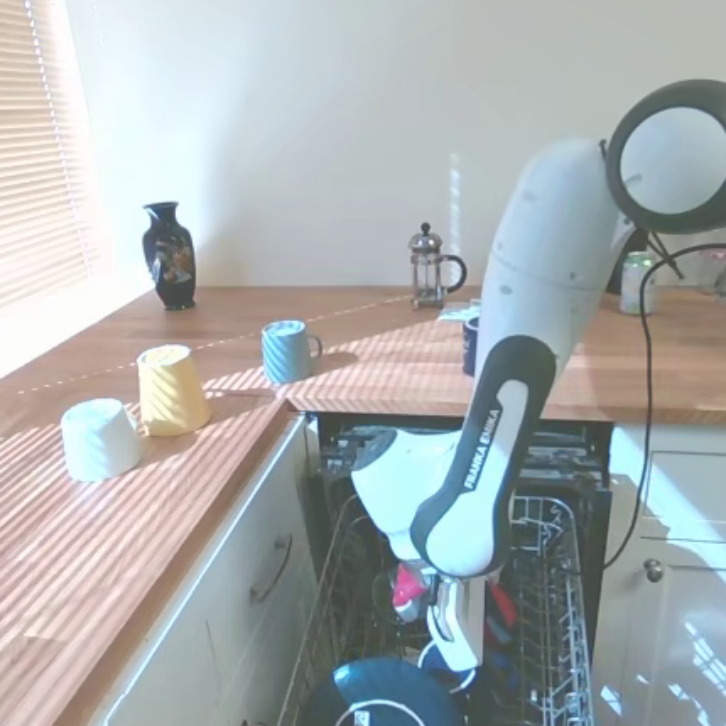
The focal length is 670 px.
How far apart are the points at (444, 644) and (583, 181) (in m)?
0.501
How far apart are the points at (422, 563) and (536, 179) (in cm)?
43.5
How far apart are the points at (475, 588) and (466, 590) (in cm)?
2.4
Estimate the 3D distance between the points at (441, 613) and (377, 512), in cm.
13.0
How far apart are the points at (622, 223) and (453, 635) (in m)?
0.461
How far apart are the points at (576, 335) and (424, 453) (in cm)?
21.9
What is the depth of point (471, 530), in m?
0.628
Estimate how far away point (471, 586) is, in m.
0.812
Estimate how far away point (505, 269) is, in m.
0.598
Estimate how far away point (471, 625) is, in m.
0.760
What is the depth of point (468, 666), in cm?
73.6
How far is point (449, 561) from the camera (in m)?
0.642
